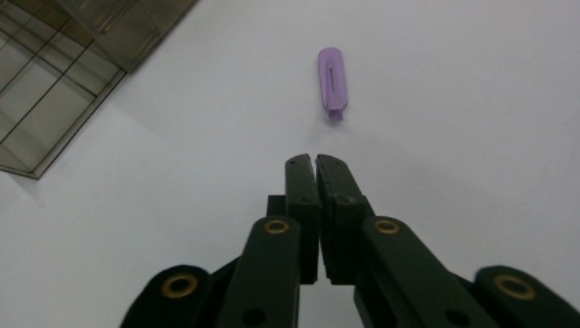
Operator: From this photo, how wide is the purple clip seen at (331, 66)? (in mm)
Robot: 15 mm
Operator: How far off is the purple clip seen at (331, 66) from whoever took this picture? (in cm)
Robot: 18.2 cm
